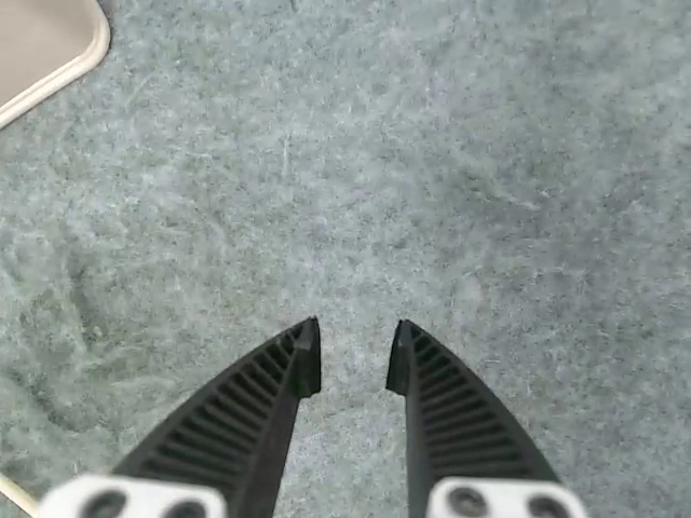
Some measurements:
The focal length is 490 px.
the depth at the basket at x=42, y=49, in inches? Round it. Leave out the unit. 9
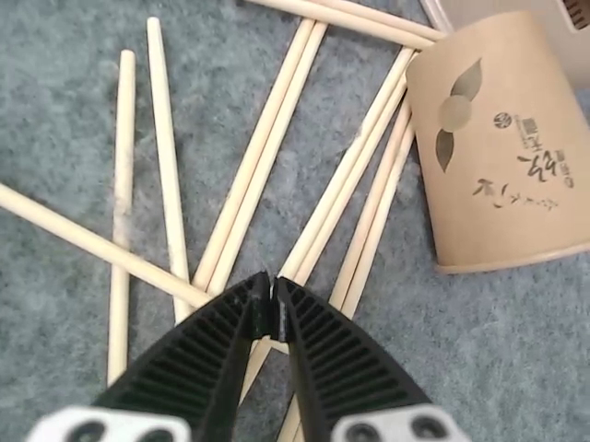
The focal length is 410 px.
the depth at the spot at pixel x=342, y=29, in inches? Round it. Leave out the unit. 7
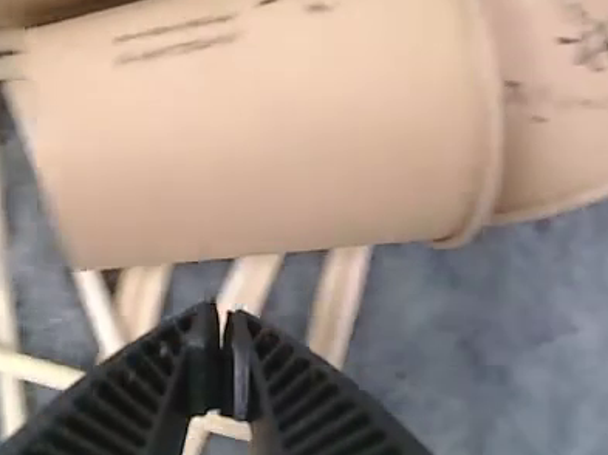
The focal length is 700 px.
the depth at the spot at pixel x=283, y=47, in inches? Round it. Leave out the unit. 5
